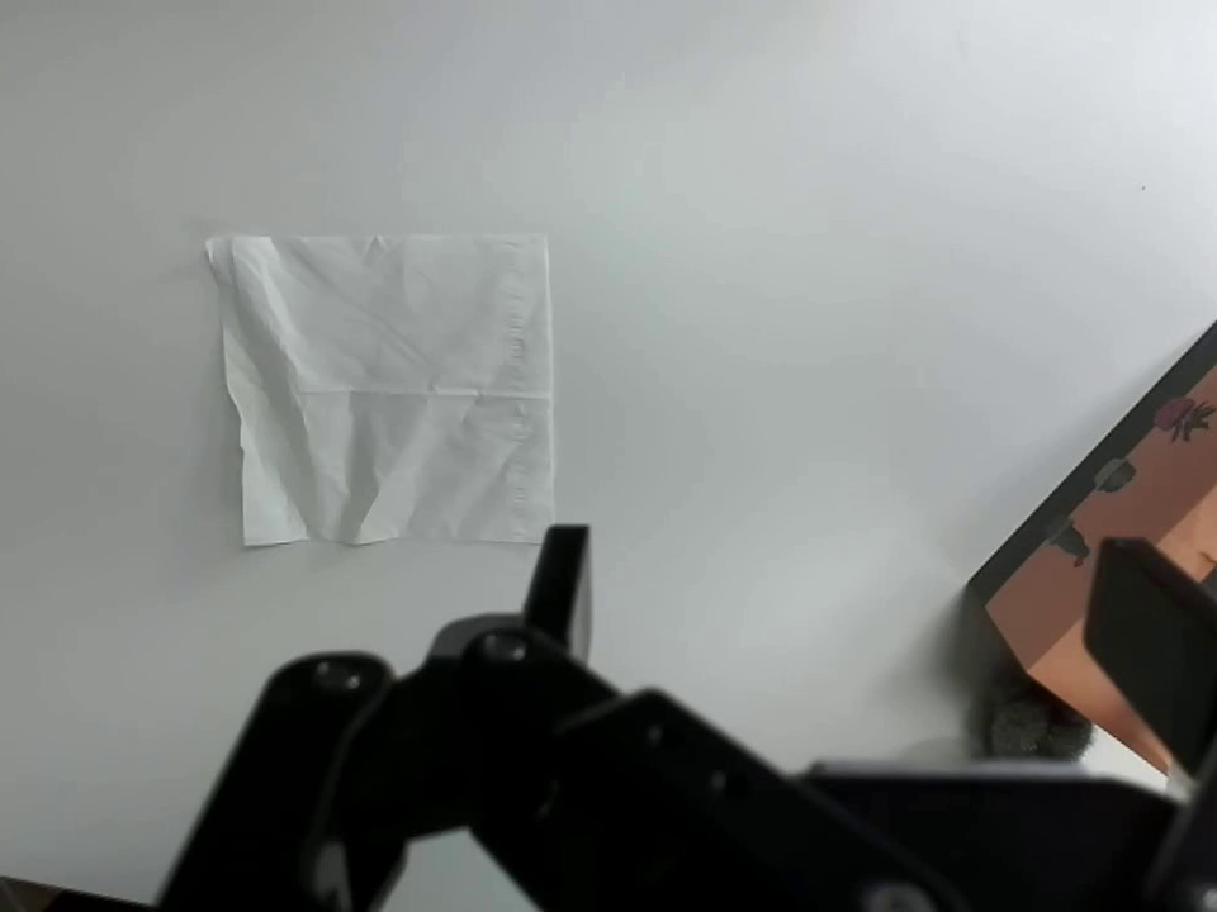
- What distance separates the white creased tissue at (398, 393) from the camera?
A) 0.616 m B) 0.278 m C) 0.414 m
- A
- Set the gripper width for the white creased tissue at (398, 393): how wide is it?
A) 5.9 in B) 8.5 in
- B
